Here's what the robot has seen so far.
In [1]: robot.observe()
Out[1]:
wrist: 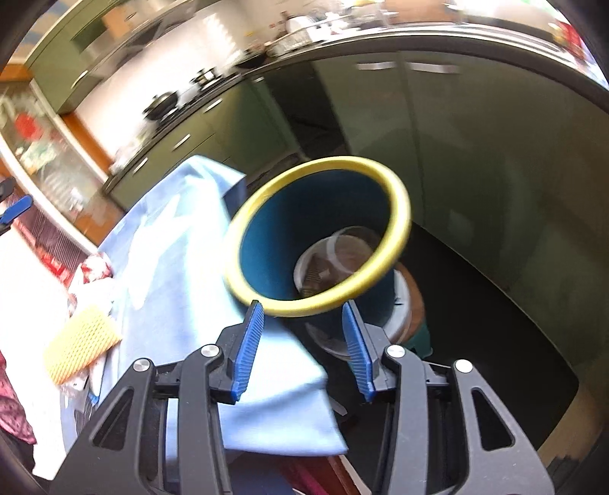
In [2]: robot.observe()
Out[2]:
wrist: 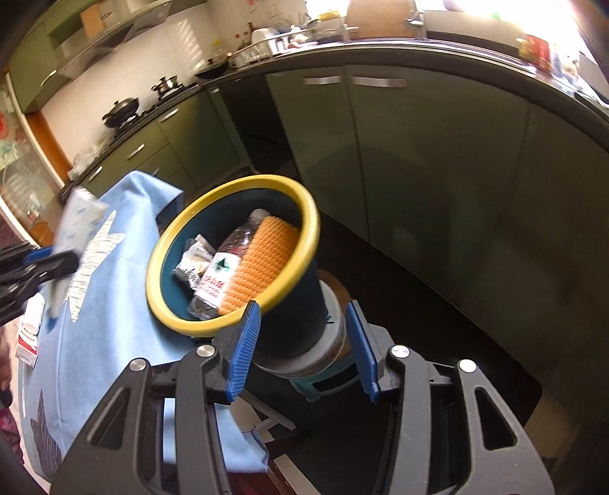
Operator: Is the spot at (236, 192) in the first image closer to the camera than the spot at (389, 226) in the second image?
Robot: yes
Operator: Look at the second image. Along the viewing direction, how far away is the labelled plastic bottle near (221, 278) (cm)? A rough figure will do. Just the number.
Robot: 27
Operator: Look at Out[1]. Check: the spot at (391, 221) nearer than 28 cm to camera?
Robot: yes
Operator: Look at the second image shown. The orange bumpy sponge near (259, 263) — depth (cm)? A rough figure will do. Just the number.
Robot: 28
